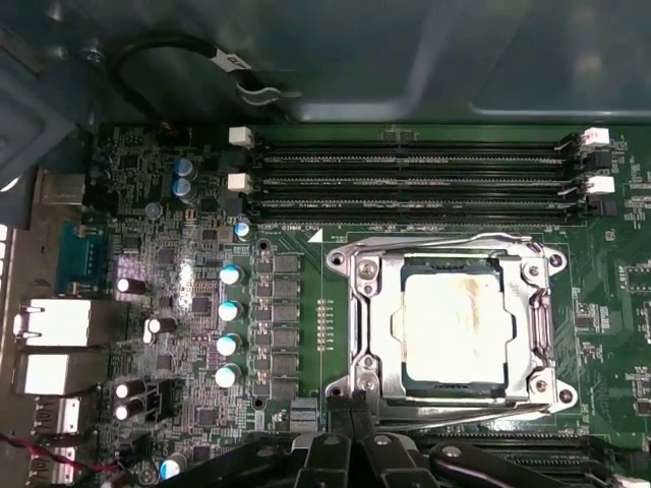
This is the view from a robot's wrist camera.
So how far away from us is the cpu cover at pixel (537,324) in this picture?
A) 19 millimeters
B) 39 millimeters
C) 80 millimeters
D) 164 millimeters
D
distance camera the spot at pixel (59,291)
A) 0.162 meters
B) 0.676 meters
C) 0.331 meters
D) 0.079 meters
A
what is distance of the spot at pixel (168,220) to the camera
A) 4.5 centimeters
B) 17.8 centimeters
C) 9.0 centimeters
B
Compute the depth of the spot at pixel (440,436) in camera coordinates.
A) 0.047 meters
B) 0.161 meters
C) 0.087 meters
B
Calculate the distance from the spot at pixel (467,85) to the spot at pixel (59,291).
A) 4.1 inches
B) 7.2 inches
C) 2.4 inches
B
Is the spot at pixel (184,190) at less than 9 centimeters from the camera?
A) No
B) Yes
A
